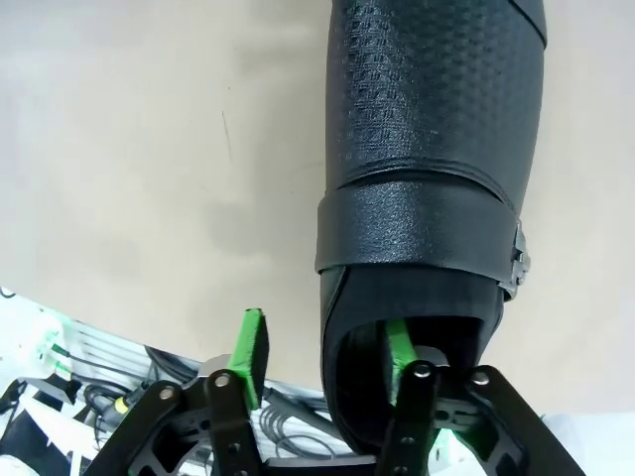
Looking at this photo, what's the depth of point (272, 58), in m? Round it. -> Its depth is about 0.15 meters.
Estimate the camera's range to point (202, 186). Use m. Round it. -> About 0.19 meters from the camera.
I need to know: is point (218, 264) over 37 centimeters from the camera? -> no
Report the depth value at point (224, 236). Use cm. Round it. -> 20 centimeters, roughly.
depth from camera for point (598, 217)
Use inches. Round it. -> Depth: 7 inches.
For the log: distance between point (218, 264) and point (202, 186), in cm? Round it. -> They're about 5 centimeters apart.
